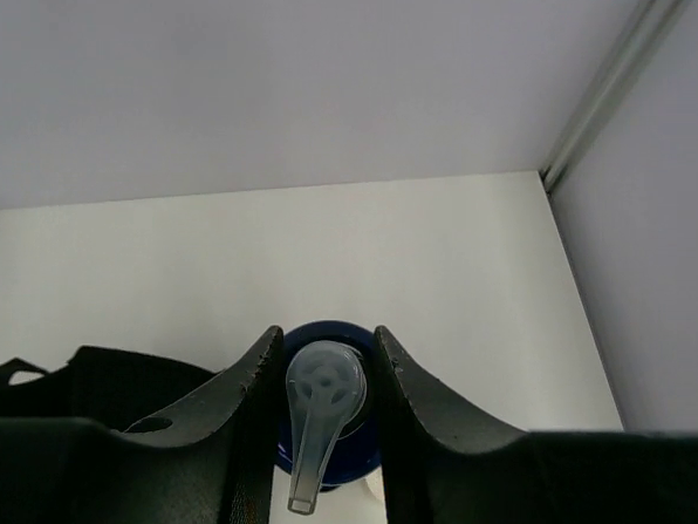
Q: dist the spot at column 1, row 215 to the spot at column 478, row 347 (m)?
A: Around 0.734 m
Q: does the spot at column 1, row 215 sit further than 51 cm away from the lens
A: Yes
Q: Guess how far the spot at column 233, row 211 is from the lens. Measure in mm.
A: Around 692 mm
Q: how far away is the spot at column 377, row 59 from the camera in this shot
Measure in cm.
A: Around 51.6 cm
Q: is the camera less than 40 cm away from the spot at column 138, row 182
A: No
